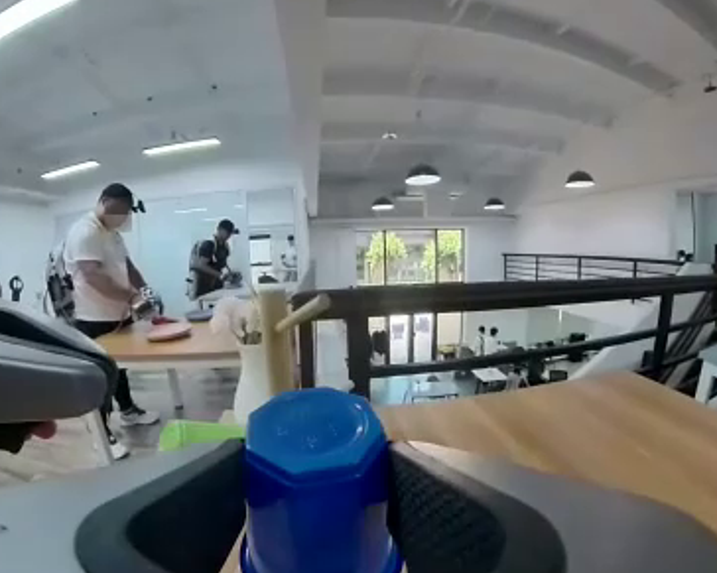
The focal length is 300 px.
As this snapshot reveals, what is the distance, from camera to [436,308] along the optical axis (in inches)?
33.52

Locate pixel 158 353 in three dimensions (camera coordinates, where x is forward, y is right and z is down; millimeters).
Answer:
(1041, -817, 279)

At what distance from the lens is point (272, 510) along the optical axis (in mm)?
77

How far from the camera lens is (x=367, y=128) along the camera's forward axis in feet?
17.148

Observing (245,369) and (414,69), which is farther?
(414,69)

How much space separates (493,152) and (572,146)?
1.733m

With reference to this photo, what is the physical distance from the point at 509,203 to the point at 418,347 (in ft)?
15.553

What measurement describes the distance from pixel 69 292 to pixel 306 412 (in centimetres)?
200.1

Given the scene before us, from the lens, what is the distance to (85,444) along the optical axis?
138.3 cm

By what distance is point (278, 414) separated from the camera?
9.6 centimetres

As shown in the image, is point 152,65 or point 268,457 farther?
point 152,65

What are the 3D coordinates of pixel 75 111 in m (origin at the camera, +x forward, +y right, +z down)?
(3.004, -4.289, -2.822)

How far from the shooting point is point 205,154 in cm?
460.1

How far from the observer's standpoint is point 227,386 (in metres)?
2.585

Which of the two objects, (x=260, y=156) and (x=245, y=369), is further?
(x=260, y=156)

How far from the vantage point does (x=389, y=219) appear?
23.146 ft

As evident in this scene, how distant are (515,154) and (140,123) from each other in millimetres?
7672
